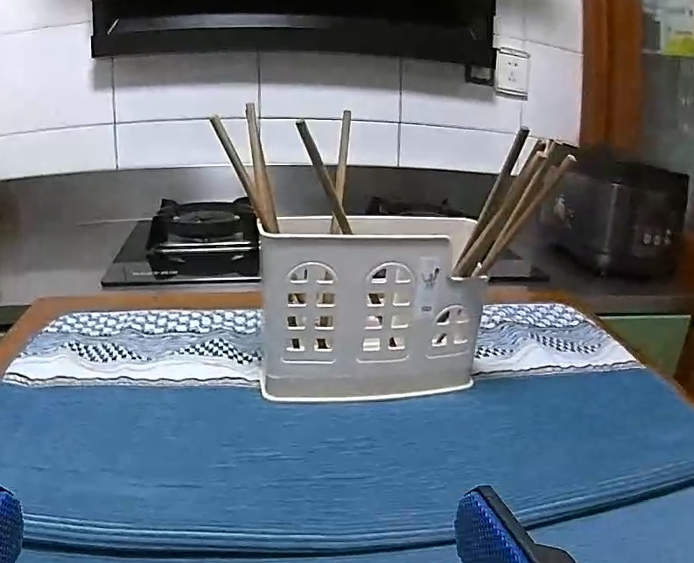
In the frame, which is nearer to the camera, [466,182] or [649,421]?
[649,421]

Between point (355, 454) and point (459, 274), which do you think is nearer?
point (355, 454)

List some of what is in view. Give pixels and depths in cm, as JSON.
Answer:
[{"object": "folded blue mat", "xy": [320, 465], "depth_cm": 36.2}, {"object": "gas stove", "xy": [199, 238], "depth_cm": 92.8}, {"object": "white utensil holder", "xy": [368, 321], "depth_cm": 43.1}]

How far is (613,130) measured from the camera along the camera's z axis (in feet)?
4.082

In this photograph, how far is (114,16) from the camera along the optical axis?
0.981 metres

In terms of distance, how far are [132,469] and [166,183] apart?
3.032ft

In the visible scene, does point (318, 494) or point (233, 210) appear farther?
point (233, 210)

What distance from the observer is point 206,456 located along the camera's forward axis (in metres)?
0.359

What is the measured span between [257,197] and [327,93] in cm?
83.8

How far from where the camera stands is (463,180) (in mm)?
1297

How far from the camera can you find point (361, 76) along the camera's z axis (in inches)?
46.85

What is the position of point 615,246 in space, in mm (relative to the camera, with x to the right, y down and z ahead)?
(517, -78, 942)

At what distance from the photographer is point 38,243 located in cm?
95.9

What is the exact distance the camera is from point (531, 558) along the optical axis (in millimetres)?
83

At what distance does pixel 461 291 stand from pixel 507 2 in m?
1.086

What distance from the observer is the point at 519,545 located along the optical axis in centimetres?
8.7

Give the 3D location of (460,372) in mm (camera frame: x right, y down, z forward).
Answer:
(104, 79, 474)

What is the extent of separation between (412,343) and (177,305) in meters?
0.346
